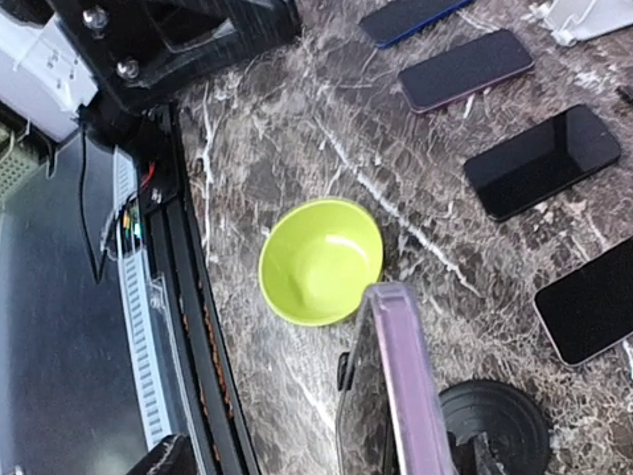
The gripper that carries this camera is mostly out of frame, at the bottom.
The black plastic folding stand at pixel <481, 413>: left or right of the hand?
Right

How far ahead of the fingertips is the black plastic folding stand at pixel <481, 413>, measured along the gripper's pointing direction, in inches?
6.4 inches

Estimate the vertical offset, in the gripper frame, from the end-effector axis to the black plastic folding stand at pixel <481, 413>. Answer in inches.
Down 6.9 inches

